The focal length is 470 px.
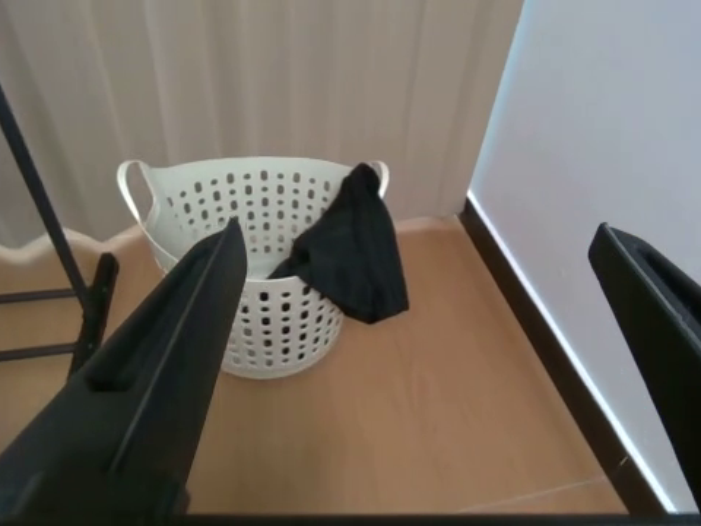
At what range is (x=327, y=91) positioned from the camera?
108.6 cm

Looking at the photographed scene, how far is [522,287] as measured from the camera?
1.122 m

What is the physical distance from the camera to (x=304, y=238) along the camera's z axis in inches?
31.23

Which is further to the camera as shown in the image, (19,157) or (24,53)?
(24,53)

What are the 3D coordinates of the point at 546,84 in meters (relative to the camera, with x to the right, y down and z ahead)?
(0.418, -0.379, 0.982)

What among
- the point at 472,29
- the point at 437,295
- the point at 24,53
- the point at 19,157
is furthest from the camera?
the point at 437,295

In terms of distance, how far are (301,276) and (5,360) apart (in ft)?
2.185

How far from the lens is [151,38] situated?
93.2 centimetres

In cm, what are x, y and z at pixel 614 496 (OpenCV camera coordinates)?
(47.8, 42.2, 82.5)

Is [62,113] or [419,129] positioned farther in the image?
[419,129]

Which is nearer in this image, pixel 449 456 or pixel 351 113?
pixel 449 456

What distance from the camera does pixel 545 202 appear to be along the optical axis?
3.346 ft

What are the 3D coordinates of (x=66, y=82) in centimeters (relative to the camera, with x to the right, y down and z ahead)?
(-55.3, -35.4, 97.6)

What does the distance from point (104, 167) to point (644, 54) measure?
3.610ft

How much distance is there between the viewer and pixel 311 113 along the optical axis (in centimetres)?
111.7

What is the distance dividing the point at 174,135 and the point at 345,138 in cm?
38.7

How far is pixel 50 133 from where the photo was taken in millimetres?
1022

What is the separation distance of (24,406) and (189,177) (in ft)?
1.680

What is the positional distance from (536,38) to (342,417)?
2.928ft

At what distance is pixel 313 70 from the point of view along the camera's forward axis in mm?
1046

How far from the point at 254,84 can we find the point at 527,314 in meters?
0.805

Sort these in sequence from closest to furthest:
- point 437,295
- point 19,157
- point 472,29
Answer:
point 19,157 < point 472,29 < point 437,295

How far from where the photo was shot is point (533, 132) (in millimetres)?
1040
